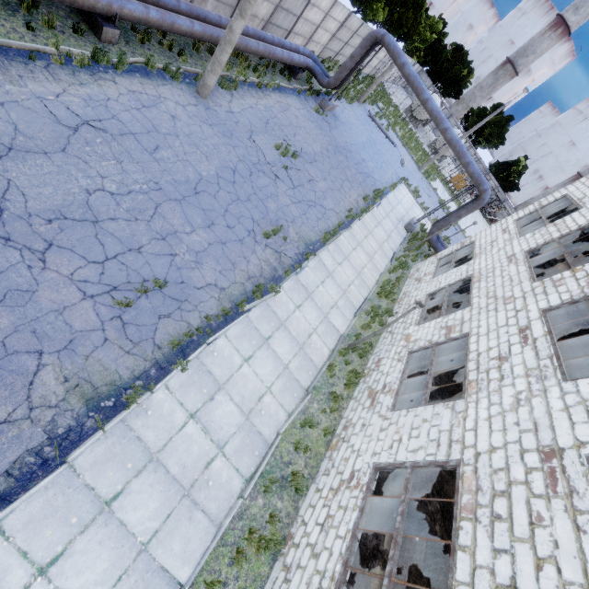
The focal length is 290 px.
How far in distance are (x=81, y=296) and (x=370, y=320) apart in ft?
33.6

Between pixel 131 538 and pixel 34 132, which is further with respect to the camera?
pixel 34 132

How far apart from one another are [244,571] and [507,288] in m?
10.7

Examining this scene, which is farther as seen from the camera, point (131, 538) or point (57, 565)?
point (131, 538)

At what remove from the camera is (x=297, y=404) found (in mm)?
8633

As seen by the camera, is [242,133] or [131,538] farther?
[242,133]

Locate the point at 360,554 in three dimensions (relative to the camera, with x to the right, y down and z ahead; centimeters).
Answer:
(167, 659, 746)

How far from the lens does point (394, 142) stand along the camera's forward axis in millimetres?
28938

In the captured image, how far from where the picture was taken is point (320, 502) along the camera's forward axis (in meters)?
7.09

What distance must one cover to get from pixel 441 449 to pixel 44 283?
8.77 meters

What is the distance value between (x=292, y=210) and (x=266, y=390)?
780 centimetres

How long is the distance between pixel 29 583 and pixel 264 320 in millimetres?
6595

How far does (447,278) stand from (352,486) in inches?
410

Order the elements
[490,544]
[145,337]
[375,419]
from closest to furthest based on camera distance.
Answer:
[490,544] → [145,337] → [375,419]

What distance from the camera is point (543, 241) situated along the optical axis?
10.9 metres

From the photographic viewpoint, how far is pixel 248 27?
14.5 m

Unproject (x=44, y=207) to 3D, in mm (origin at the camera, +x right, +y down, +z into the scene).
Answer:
(-5445, -1895, 6418)

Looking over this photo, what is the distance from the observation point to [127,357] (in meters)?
6.25

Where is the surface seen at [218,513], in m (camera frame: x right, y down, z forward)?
(-1.59, 4.58, 6.15)

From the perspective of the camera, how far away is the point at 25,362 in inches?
204

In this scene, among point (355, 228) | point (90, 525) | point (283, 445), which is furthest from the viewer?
point (355, 228)

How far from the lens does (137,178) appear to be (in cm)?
827

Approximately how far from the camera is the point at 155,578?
512 centimetres
